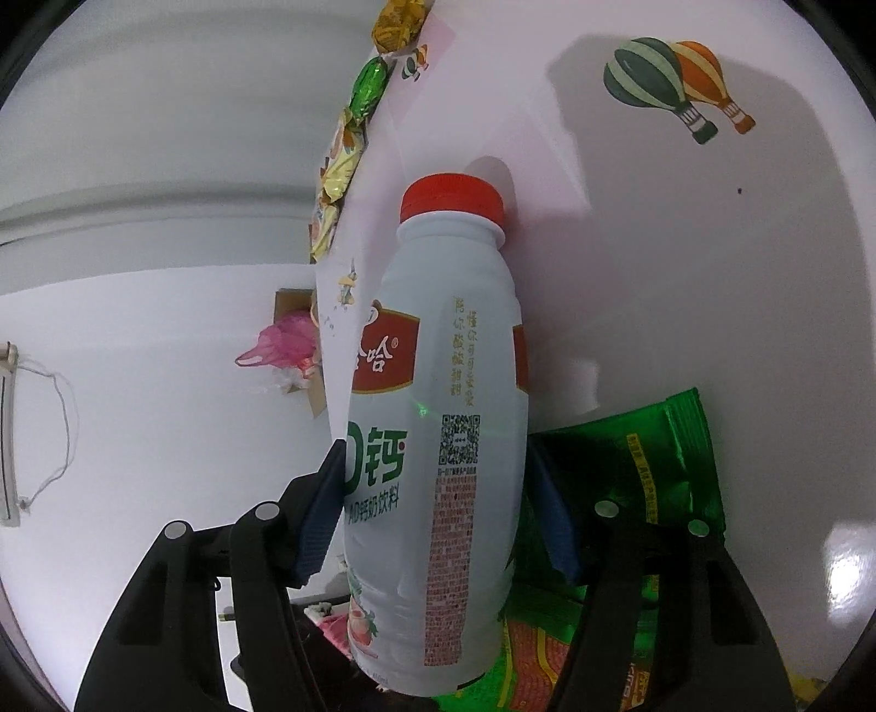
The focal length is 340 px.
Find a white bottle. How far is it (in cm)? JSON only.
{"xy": [433, 438], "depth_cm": 9.0}
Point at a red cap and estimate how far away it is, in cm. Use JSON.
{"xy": [452, 199], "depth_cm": 11.2}
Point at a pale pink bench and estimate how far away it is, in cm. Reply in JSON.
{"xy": [685, 274], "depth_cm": 7.0}
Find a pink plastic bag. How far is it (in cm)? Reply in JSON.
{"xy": [280, 345], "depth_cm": 124.3}
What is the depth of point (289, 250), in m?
1.106
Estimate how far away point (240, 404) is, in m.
1.405
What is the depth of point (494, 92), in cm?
12.5
